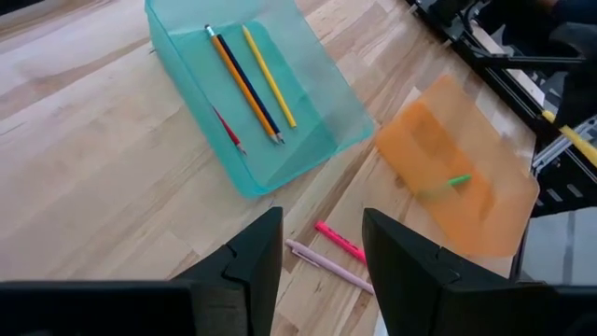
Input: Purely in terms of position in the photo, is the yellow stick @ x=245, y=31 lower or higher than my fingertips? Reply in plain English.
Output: In the photo, the yellow stick @ x=245, y=31 appears higher than the fingertips.
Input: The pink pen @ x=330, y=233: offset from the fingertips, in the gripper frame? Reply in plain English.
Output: In the end effector's own frame, reaching the pink pen @ x=330, y=233 takes a move of 2.7 cm right, 15.0 cm down and 23.4 cm forward.
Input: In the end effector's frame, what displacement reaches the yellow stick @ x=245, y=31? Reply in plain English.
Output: You'd move 9.1 cm left, 9.6 cm up and 38.1 cm forward.
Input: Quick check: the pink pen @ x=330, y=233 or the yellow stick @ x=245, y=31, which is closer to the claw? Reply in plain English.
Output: The pink pen is nearest.
